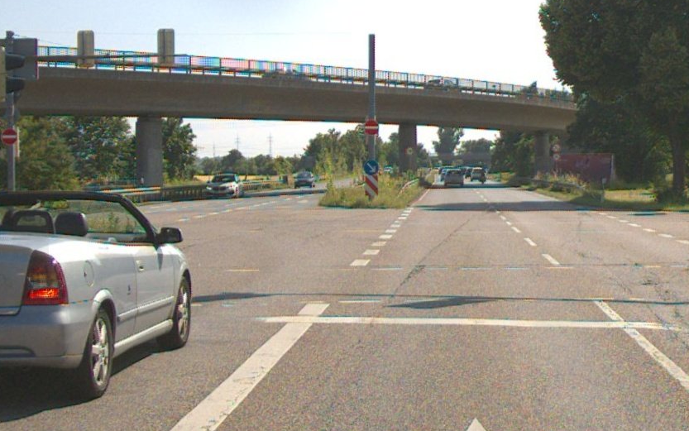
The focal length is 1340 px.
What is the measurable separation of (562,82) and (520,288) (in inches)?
1937

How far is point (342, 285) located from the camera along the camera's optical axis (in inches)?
680

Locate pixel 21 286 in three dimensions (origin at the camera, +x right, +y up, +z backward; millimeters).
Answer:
(-1981, -415, -8533)

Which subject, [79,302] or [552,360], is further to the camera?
[552,360]

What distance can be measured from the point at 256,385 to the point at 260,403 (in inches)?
27.2

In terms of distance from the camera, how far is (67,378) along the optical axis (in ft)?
29.6

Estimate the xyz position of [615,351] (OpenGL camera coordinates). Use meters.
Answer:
(2.29, -1.10, -11.15)

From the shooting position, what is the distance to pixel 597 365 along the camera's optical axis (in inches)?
408

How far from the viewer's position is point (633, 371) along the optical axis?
33.1 feet

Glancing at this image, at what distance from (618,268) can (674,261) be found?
192 centimetres

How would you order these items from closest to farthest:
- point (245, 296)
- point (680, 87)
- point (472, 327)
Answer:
1. point (472, 327)
2. point (245, 296)
3. point (680, 87)

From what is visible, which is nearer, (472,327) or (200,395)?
(200,395)

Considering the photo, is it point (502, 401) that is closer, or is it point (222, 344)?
point (502, 401)

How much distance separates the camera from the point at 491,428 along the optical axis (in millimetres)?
7862

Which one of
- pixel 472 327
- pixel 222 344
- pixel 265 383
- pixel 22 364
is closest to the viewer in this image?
pixel 22 364

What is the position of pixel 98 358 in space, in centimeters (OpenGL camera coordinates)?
(-163, -91, -917)

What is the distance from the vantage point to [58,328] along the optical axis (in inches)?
335

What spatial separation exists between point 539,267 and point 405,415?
42.3ft

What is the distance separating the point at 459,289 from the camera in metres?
16.8

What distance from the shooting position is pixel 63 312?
28.1 ft

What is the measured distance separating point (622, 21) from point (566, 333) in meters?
49.7

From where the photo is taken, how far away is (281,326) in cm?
1308

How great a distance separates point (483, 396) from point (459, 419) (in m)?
0.74
